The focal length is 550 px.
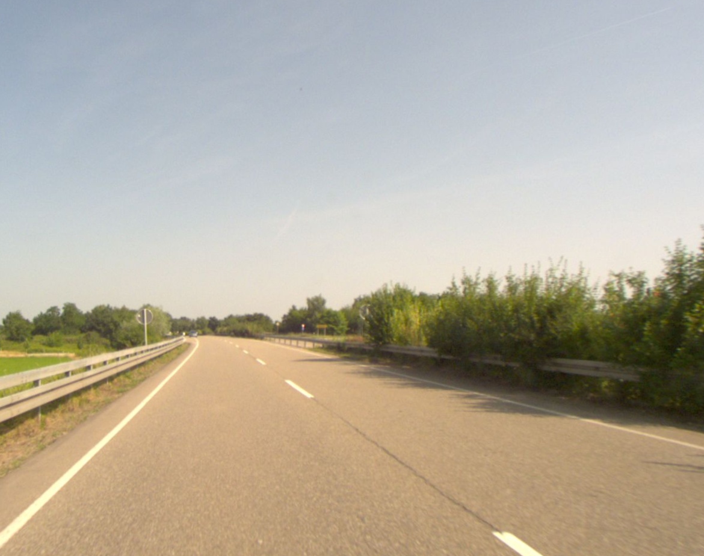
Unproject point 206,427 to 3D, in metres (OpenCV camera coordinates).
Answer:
(-2.45, 2.50, 8.70)

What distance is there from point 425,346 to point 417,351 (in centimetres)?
62

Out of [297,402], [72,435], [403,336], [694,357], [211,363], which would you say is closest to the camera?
[72,435]

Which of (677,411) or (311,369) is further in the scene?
(311,369)

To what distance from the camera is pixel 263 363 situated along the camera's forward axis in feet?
76.8

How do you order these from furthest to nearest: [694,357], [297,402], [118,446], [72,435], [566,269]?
[566,269], [297,402], [694,357], [72,435], [118,446]

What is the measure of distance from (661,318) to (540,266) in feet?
15.7

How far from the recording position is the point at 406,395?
12.9 meters

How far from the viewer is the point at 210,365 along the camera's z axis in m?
23.5

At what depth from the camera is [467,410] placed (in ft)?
35.4

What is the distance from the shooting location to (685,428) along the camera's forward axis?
9762 millimetres

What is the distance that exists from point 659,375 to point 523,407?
90.7 inches

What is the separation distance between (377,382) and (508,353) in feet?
11.5

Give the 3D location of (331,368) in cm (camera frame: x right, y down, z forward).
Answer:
(-92, 336, 2037)

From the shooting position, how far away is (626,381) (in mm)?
11167

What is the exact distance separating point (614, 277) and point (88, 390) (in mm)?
10805

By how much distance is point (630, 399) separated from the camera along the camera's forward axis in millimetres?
11079

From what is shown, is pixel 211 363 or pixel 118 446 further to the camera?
pixel 211 363

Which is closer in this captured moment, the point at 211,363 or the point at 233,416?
the point at 233,416

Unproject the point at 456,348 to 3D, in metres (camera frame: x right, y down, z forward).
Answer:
(2.78, 2.08, 16.76)

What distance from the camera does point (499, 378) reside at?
1562 centimetres

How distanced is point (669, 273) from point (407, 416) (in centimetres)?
510

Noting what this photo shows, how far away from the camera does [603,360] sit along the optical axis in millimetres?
10559
